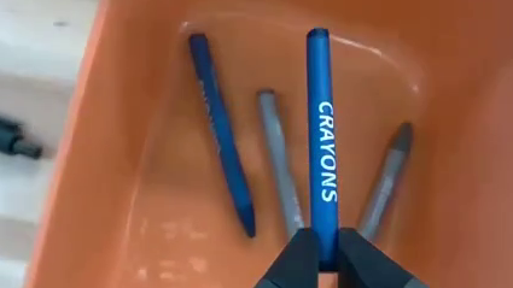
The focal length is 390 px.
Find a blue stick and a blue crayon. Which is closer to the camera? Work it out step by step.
Blue stick: at (324, 172), depth ≈ 10.5 cm
Blue crayon: at (197, 40), depth ≈ 16.8 cm
Comparison: 10.5 < 16.8
Closer to the camera: blue stick
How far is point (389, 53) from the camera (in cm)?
18.2
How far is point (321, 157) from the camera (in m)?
0.11
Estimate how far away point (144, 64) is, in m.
0.15
